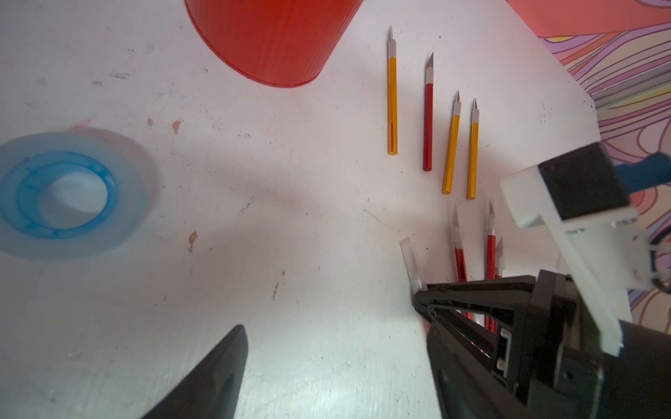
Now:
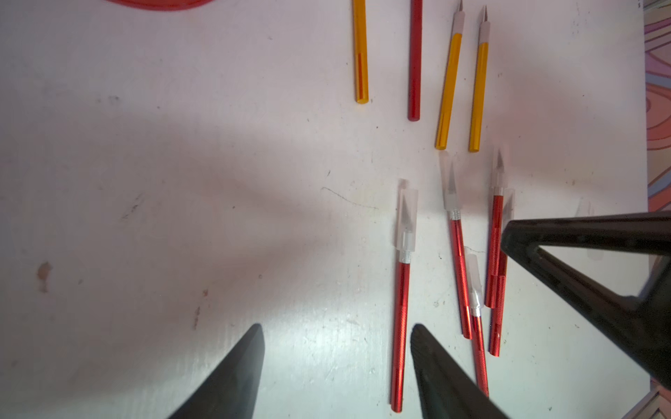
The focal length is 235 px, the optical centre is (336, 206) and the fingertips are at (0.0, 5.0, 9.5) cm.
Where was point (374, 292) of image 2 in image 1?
[397, 297]
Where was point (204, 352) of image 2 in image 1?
[279, 319]
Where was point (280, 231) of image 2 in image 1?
[334, 236]
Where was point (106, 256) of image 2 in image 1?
[227, 234]
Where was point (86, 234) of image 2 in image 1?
[219, 217]
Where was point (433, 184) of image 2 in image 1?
[442, 219]
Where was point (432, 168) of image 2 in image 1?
[441, 207]
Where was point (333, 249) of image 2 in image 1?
[369, 257]
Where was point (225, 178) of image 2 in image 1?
[303, 194]
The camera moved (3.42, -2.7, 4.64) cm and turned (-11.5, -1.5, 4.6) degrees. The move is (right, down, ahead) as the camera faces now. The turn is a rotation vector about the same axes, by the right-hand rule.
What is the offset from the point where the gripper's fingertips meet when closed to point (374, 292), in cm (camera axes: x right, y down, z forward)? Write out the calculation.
Match in image 1: (397, 297)
Lens distortion: small
With the camera's turn undone = (397, 297) rotated by (11.5, 1.5, -4.6) degrees = (405, 241)
Shift in y = 241 - 292 = -51 px
Pixels from centre = 241 - 206 = 35 px
Depth = (focal length * move down - pixels from centre * move ahead) / shift = (235 * (-2.7) - 35 * 4.64) / (-51) = (-634.5 - 162.4) / (-51) = -796.9 / (-51) = 15.6 cm
Right of the camera: about 2.5 cm
Down from the camera: about 5.4 cm
Offset = (right, down, depth) - fingertips = (2.5, 5.4, 15.6) - (0.0, 5.0, 9.5) = (2.5, 0.4, 6.1) cm
Between the fingers? no
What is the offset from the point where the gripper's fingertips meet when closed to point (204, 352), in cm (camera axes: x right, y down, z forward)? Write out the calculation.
Match in image 1: (279, 319)
Lens distortion: small
With the camera's turn undone = (279, 319) rotated by (11.5, 1.5, -4.6) degrees = (296, 269)
Shift in x = 296 - 204 = 92 px
Pixels from centre = 296 - 336 = -40 px
Depth = (focal length * move right - pixels from centre * move ahead) / shift = (235 * 3.42 - (-40) * 4.64) / 92 = (803.7 - (-185.6)) / 92 = 989.3 / 92 = 10.8 cm
Right of the camera: about -6.1 cm
Down from the camera: about 6.3 cm
Offset = (right, down, depth) - fingertips = (-6.1, 6.3, 10.8) - (0.0, 5.0, 9.5) = (-6.1, 1.3, 1.3) cm
Between the fingers? no
